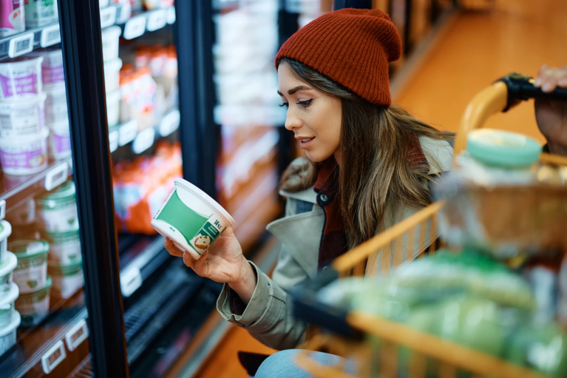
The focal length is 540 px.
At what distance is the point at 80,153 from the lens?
51.9 inches

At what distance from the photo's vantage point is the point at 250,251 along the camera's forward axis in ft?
9.66

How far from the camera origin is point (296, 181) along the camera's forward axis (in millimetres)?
1628

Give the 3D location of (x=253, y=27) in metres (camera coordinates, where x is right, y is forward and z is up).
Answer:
(-0.17, 3.11, 0.93)

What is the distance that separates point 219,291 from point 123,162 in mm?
740

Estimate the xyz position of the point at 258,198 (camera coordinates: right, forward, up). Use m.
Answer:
(-0.15, 3.20, -0.06)

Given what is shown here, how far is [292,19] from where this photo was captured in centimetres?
296

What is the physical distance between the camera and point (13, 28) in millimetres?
1354

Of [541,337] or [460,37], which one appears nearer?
[541,337]

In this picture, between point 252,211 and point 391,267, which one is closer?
point 391,267

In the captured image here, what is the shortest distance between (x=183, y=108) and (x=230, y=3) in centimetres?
78

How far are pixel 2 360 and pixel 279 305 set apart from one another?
2.54 ft

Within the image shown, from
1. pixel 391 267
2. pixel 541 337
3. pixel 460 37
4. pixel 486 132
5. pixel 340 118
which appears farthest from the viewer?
pixel 460 37

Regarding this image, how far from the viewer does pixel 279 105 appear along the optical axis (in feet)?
4.93

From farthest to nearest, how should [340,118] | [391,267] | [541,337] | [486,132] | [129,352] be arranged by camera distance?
[129,352], [340,118], [391,267], [486,132], [541,337]

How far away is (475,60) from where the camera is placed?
19.2 feet

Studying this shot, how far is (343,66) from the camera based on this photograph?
4.37 ft

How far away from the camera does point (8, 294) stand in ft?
4.68

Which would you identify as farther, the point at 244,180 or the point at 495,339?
the point at 244,180

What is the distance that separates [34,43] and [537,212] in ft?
4.06

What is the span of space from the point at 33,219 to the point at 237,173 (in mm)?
1492

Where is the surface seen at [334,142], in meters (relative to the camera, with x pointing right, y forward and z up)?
(0.13, 1.44, 0.12)

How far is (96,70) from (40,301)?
77cm
